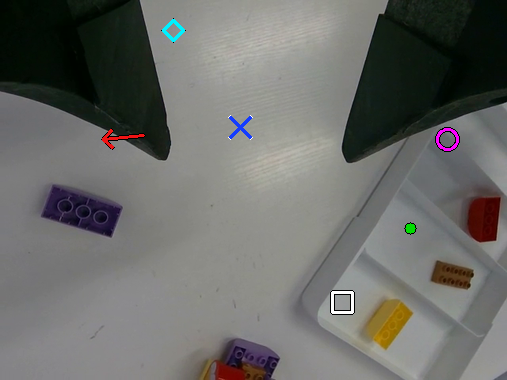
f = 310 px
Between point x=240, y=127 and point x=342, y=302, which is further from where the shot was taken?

Point x=342, y=302.

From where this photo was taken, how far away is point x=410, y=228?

About 42.0 centimeters.

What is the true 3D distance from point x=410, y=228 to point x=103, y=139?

About 39.5 centimeters.

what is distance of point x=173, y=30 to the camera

About 31.3 centimeters.

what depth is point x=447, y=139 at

About 41.3 centimeters.

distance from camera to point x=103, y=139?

About 30.7 centimeters.

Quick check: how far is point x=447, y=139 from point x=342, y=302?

About 25.9 centimeters.

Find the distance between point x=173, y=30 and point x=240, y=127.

About 11.8 centimeters.

